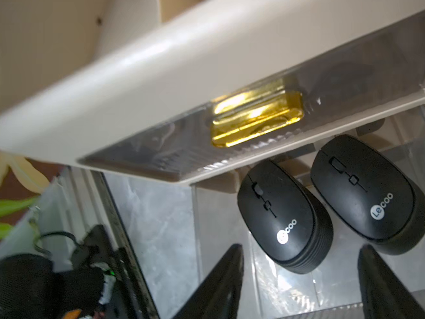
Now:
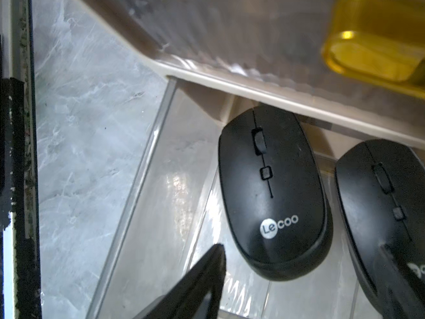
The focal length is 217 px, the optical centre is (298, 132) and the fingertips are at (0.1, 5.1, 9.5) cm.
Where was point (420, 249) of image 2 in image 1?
[375, 193]
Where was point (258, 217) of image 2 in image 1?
[274, 233]
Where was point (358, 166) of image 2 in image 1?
[321, 167]
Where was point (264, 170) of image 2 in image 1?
[266, 204]
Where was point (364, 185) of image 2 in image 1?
[329, 176]
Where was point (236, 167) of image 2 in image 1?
[251, 213]
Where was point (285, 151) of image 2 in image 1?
[273, 186]
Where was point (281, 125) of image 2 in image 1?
[266, 172]
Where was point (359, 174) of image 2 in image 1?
[323, 171]
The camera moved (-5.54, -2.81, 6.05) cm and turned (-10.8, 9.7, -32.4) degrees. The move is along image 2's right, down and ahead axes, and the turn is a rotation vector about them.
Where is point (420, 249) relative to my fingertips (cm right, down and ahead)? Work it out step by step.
Match in image 1: (375, 193)
Lens distortion: small
Corrected for the turn = (375, 193) rotated by (10.8, -9.7, 32.4) degrees = (305, 171)
Shift in x = 305 - 420 = -115 px
Pixels from centre = 305 - 298 = 7 px
Depth = (focal length × move right - pixels from centre × move ahead) / shift = (217 × (-5.54) - 7 × 6.05) / (-115) = (-1202.18 - 42.35) / (-115) = -1244.53 / (-115) = 10.8 cm
Right of the camera ≈ 6.1 cm
Down from the camera ≈ 5.4 cm
Offset = (right, down, depth) - fingertips = (6.1, 5.4, 10.8) - (0.1, 5.1, 9.5) = (6.0, 0.3, 1.3) cm
Would closing now pinch that exact spot? no
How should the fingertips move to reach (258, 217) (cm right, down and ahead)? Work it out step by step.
Match in image 1: (274, 233)
Lens distortion: small
Corrected for the turn = (274, 233) rotated by (10.8, -9.7, 32.4) degrees = (200, 155)
Shift in y = 155 - 217 = -62 px
Pixels from centre = 155 - 132 = 23 px
Depth = (focal length × move down - pixels from centre × move ahead) / shift = (217 × (-2.81) - 23 × 6.05) / (-62) = (-609.77 - 139.15) / (-62) = -748.92 / (-62) = 12.1 cm
Right of the camera ≈ -2.2 cm
Down from the camera ≈ 4.4 cm
Offset = (right, down, depth) - fingertips = (-2.2, 4.4, 12.1) - (0.1, 5.1, 9.5) = (-2.3, -0.7, 2.6) cm
Would closing now pinch that exact spot? no
